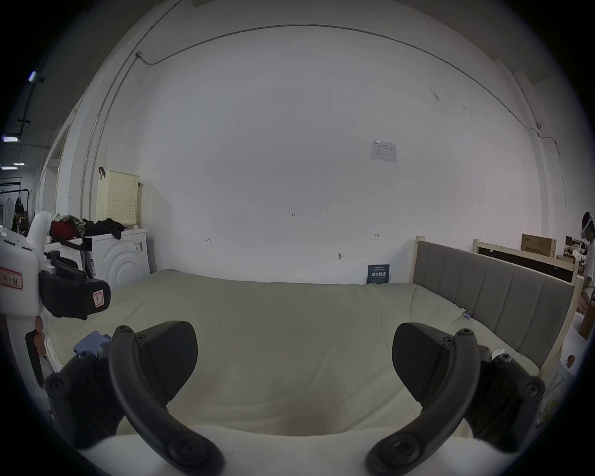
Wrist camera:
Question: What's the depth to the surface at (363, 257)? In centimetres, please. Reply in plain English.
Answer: Along the camera's viewing axis, the surface at (363, 257) is 120.2 centimetres out.

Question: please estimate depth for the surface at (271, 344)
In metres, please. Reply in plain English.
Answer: The surface at (271, 344) is at a depth of 0.533 metres.

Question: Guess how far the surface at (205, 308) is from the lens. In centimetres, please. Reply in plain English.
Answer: In camera coordinates, the surface at (205, 308) has a depth of 71.8 centimetres.

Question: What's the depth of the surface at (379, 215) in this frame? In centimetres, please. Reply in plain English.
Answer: Along the camera's viewing axis, the surface at (379, 215) is 116.7 centimetres out.

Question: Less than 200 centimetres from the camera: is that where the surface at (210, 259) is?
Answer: yes

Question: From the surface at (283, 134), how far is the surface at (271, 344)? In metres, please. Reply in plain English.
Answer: A string stretched from the surface at (283, 134) to the surface at (271, 344) would measure 1.259 metres.

